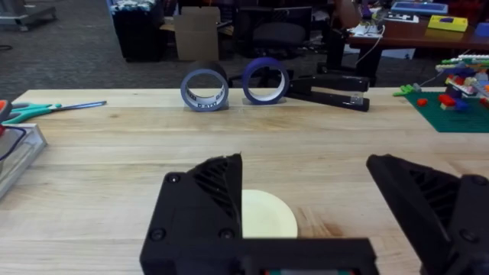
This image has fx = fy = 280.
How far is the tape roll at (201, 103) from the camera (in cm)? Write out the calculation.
Actual size: about 9.9 cm
Edges: (204, 61), (204, 111)
Size in pixels = 111 - 61 = 50 px
Distance from the camera = focal length * actual size / size in pixels = 280 * 9.9 / 50 = 55.4 cm
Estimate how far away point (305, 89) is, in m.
0.61
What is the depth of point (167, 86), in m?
2.51
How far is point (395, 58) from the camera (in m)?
2.99
